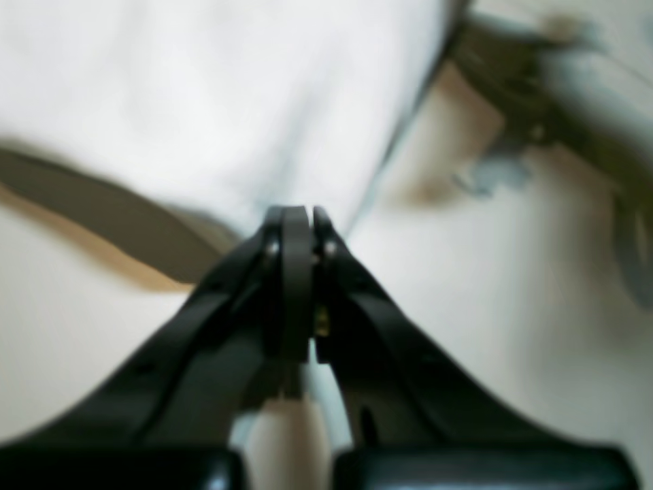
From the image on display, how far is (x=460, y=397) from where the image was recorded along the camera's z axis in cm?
5.8

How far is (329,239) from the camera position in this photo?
0.105m

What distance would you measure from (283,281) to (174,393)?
4.6cm

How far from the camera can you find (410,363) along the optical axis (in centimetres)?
6.4

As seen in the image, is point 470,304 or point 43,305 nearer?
point 43,305

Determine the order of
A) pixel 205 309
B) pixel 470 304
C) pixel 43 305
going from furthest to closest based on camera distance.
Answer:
pixel 470 304 > pixel 43 305 > pixel 205 309

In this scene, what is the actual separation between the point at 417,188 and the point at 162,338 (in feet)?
0.400

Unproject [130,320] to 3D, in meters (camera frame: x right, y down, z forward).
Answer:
(-0.062, 0.024, 0.110)

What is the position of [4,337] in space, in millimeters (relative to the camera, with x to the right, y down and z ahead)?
(-95, 27, 100)

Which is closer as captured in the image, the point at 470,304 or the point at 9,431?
the point at 9,431

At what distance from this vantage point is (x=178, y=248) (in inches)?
4.87

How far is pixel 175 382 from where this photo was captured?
0.058 metres

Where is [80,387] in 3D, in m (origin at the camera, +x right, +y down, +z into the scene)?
(-0.071, 0.041, 0.100)

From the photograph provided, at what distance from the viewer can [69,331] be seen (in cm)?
10.5

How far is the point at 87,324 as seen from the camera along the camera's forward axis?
0.107 m

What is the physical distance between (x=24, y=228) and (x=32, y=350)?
0.040 meters

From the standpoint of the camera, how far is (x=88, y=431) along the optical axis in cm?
4.7

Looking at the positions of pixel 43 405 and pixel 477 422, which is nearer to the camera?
pixel 477 422

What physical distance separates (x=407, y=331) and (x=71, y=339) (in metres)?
0.098

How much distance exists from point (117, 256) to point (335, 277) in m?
0.076

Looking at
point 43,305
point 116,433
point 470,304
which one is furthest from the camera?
point 470,304

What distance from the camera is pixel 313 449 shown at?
11.2cm
